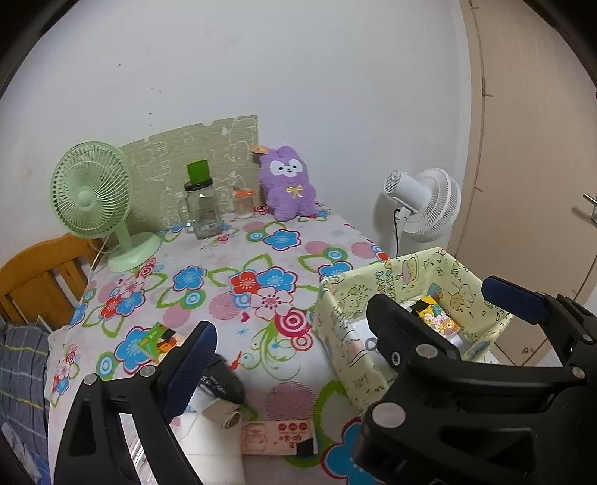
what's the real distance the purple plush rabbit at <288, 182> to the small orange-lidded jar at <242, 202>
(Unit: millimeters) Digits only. 138
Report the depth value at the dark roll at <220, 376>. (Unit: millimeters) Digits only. 219
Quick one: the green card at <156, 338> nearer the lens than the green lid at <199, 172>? yes
